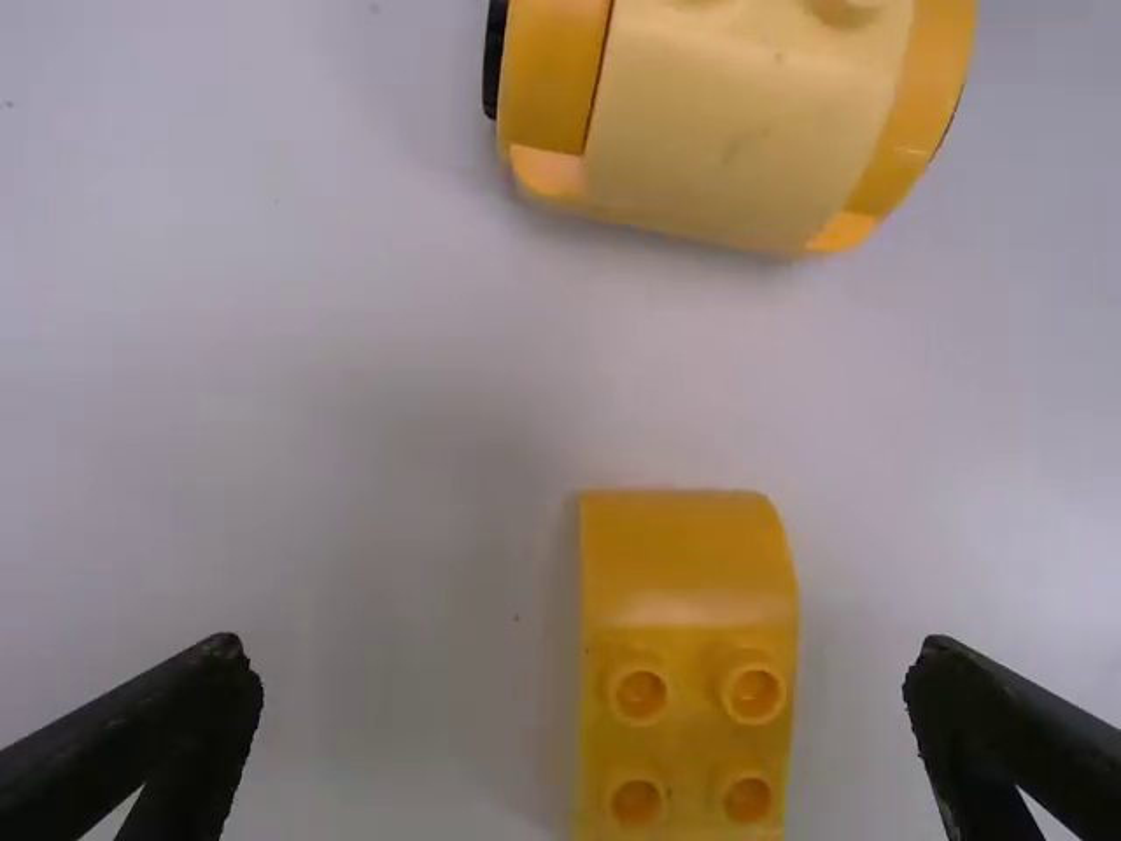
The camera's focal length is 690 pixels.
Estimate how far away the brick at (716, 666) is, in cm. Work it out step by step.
Actual size ≈ 3.1 cm
Edges: (581, 664), (798, 668)
Size in the image = sqrt((798 - 581)^2 + (668 - 664)^2) = 217 px
Distance from the camera = focal length * actual size / size in the image = 690 * 3.1 / 217 = 9.9 cm
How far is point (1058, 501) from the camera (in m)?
0.122
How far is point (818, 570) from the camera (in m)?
0.120
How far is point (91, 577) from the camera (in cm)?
11.1
